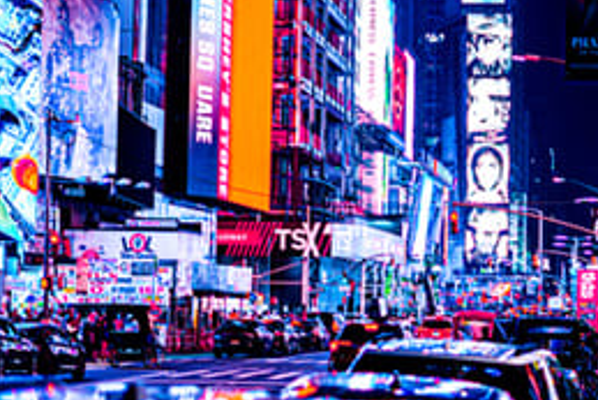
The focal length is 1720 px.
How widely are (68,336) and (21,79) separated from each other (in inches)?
1112

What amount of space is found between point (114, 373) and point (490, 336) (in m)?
15.8

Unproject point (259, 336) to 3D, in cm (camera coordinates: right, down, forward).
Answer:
(-149, 521, 6654)

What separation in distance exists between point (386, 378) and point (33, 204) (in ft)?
214

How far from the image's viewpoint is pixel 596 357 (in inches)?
1664

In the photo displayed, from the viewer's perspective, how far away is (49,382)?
5524 millimetres

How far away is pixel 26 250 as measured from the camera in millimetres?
76981

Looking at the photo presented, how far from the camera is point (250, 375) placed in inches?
1794

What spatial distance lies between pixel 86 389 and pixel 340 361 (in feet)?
74.5

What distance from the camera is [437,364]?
1355 cm

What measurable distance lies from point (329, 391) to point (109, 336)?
1971 inches

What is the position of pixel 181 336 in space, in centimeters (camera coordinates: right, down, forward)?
(-513, 594, 7600)

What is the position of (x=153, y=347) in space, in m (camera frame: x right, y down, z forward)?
(-4.93, 5.01, 59.19)

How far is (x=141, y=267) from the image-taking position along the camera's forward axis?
80078 millimetres

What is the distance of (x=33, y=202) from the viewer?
2845 inches

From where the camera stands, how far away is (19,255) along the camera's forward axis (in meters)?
72.3

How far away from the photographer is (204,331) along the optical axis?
7967 cm
